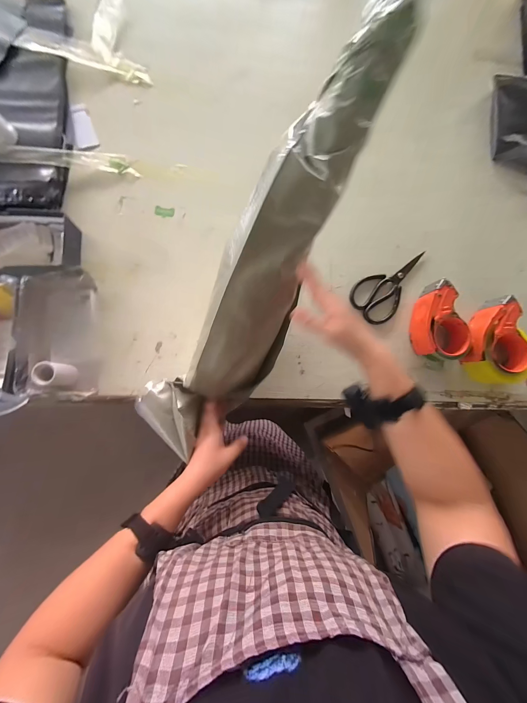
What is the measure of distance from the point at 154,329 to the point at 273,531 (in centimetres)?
40.7

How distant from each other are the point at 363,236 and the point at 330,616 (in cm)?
65.9

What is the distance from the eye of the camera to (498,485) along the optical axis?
38.61 inches

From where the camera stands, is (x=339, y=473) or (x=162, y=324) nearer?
(x=162, y=324)

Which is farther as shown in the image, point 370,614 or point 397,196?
point 397,196

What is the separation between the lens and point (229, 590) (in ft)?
0.761

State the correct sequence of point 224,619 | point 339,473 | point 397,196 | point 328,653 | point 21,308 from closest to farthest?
point 328,653 < point 224,619 < point 21,308 < point 397,196 < point 339,473

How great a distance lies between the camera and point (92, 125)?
56.1cm

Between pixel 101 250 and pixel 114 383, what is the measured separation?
27.2 cm

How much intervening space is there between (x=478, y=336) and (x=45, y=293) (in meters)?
0.845

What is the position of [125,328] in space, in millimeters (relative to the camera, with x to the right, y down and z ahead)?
(-277, -46, 517)

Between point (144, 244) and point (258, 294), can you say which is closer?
point (258, 294)

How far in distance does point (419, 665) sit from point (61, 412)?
2070 millimetres

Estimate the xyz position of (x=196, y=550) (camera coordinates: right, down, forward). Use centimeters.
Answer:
(-7.6, 22.4, 29.1)

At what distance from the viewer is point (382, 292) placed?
0.573m

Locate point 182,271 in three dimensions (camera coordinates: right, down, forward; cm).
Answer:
(-17.1, -16.8, 54.4)

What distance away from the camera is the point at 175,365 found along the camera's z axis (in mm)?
519

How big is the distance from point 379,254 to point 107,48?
2.540 ft

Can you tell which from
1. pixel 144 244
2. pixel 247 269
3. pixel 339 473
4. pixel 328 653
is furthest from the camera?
pixel 339 473

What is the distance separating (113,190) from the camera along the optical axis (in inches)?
21.39

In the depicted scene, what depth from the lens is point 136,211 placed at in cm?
54.5

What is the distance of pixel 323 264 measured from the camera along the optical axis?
0.581m

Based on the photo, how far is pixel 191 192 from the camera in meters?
0.564
